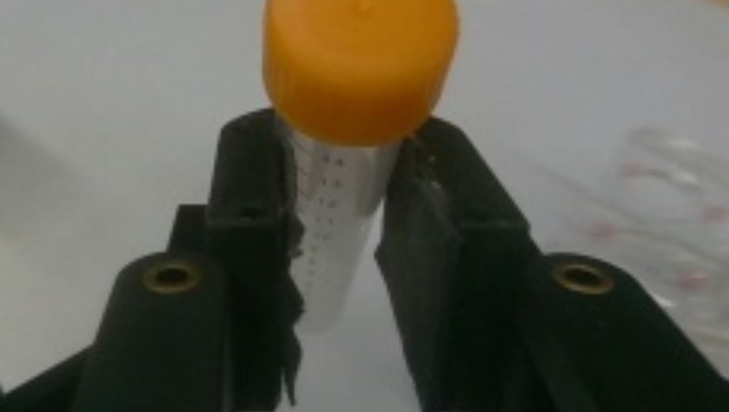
depth of the spot at pixel (519, 68)
I need it in mm.

Approximately 329 millimeters

quick check: the spot at pixel (36, 27) or the spot at pixel (247, 320) closer to cam?

The spot at pixel (247, 320)

Depth to the spot at pixel (433, 378), please. I need it in mm.

Approximately 85 millimeters

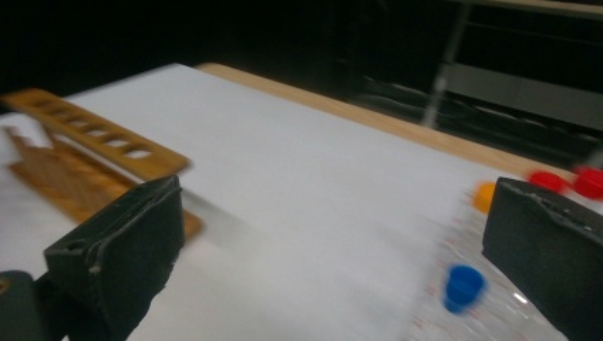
depth of the spot at pixel (256, 316)
I need it in mm.

Approximately 237 millimeters

quick check: the spot at pixel (552, 105) or the spot at pixel (37, 16) closer to cam?

The spot at pixel (37, 16)

Depth to the spot at pixel (353, 186), please. I need it in mm.

Approximately 370 millimeters

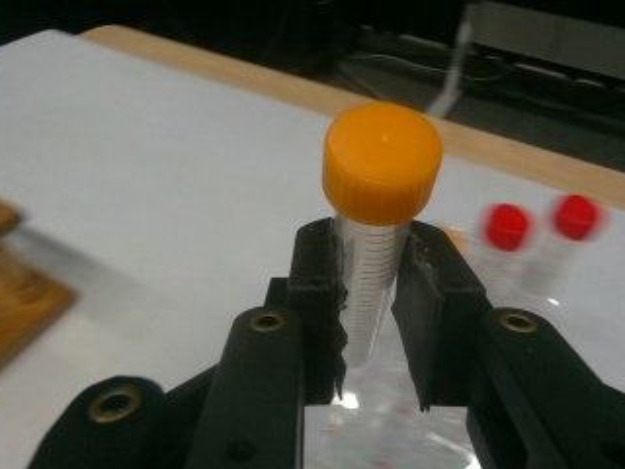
depth of the spot at pixel (51, 342)
I need it in mm.

Approximately 273 millimeters

quick check: the spot at pixel (239, 110) or the spot at pixel (590, 307) closer to cam?

The spot at pixel (590, 307)

Depth to the spot at pixel (161, 114), please. I need it in mm.

Approximately 462 millimeters

